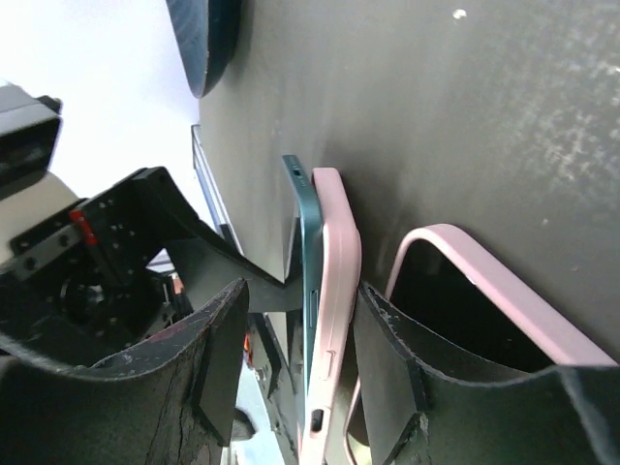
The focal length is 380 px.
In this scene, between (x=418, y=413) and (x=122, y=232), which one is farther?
(x=122, y=232)

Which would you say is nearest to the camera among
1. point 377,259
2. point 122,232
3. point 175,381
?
point 175,381

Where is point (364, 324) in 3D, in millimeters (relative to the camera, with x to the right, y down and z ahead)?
(17, 27, 116)

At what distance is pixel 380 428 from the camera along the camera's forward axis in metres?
0.094

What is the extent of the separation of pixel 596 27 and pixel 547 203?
36 millimetres

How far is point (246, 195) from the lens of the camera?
35.4 centimetres

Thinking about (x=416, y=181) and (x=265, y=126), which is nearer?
(x=416, y=181)

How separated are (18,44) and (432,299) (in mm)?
551

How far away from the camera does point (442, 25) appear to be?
10.8 cm

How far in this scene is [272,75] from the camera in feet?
0.779

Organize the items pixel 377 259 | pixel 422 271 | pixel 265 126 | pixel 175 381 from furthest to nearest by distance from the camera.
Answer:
pixel 265 126 → pixel 377 259 → pixel 422 271 → pixel 175 381

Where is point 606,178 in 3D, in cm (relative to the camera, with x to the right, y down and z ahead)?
(6.0, -1.2, 7.6)

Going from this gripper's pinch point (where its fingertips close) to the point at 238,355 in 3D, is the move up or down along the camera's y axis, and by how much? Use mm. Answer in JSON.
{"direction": "down", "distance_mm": 18}

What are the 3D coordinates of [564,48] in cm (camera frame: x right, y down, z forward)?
(5.4, -3.9, 7.9)

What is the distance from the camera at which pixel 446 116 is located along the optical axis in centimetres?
11.2

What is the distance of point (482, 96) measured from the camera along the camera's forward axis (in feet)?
0.327

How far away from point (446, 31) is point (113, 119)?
1.791 ft

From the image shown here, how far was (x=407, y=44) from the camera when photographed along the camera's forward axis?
0.122 meters

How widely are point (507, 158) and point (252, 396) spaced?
459 mm

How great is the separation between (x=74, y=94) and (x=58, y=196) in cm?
39.4

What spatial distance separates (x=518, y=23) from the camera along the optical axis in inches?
3.43

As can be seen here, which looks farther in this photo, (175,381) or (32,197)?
(32,197)

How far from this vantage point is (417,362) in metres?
0.073

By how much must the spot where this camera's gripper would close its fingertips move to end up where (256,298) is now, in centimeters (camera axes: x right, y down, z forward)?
(-3.0, 1.9, 8.7)

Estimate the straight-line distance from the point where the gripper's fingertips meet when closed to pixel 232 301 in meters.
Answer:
0.039

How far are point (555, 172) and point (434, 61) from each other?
5.0 centimetres

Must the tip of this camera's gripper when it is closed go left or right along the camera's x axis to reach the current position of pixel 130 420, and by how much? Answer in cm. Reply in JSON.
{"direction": "left", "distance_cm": 2.1}
